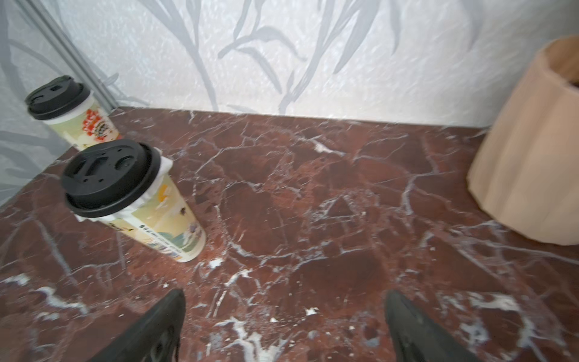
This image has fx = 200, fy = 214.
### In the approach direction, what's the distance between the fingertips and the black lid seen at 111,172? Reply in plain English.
Still 11.6 centimeters.

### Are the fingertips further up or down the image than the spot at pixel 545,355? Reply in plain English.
The fingertips are further up in the image.

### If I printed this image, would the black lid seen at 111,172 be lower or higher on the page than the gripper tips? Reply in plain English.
In the image, the black lid seen at 111,172 appears higher than the gripper tips.

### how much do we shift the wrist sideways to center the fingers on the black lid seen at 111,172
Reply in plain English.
16.7 centimeters left, approximately.

